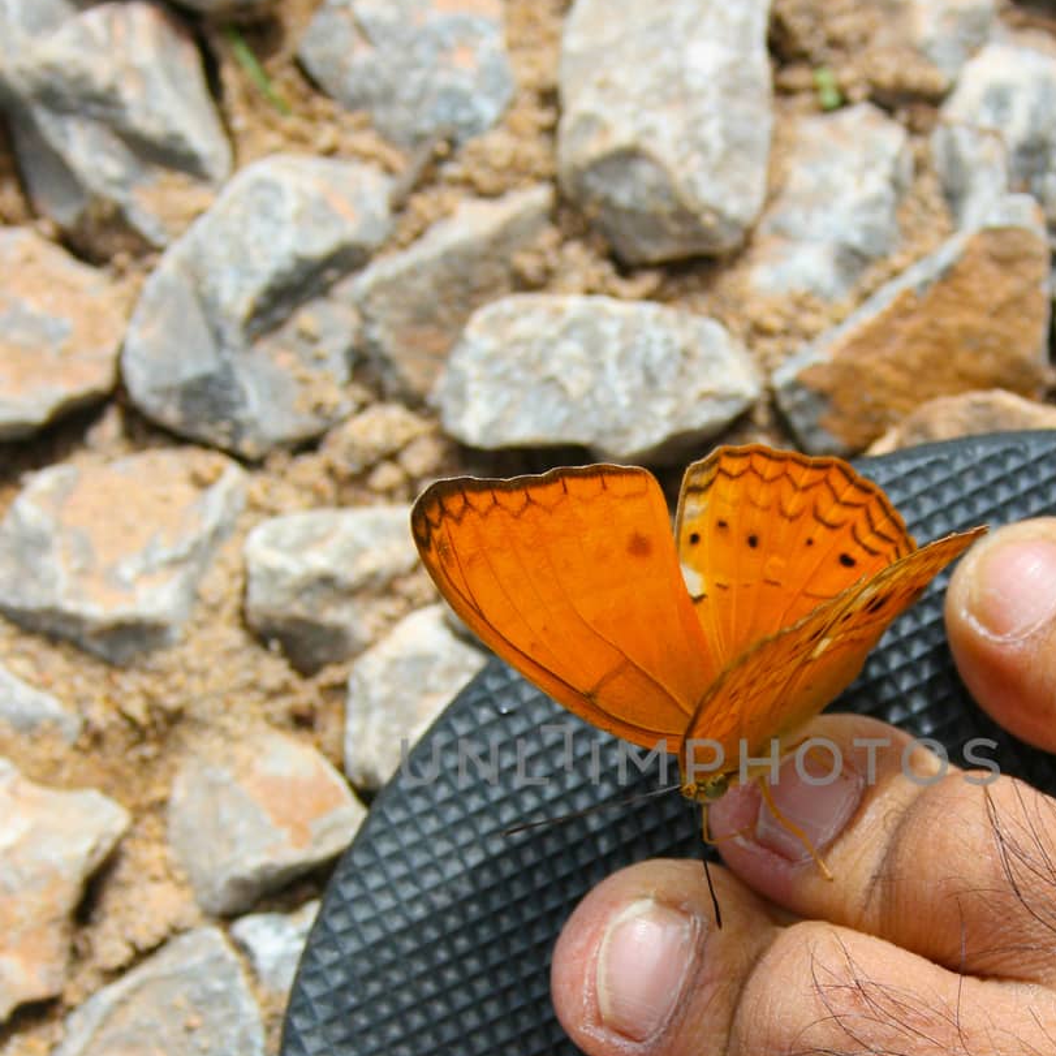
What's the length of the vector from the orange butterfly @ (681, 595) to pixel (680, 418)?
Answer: Best guess: 2.4 inches.
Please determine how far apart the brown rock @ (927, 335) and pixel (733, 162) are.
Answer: Looks like 1.2 inches.
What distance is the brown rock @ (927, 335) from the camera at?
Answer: Estimated at 11.8 inches.
